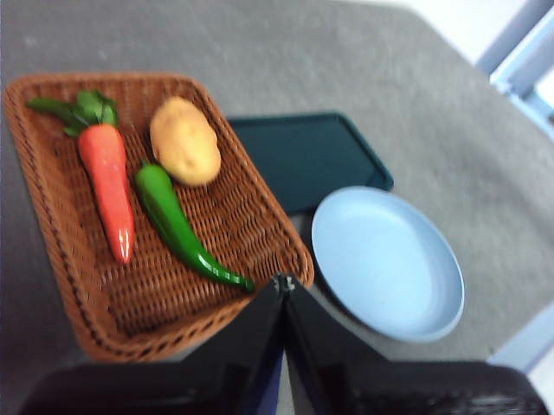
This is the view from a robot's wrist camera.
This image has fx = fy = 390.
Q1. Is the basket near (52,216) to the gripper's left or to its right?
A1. left

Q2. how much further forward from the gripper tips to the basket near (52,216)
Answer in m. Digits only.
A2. 0.164

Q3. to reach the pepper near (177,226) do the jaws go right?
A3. No.

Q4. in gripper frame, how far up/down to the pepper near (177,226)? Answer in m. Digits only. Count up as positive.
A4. -0.068

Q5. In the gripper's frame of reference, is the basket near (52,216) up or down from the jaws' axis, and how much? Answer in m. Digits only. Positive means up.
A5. -0.040

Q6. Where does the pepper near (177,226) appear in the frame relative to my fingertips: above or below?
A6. Above.

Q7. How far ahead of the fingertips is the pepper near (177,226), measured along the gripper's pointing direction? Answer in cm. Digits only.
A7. 21.1

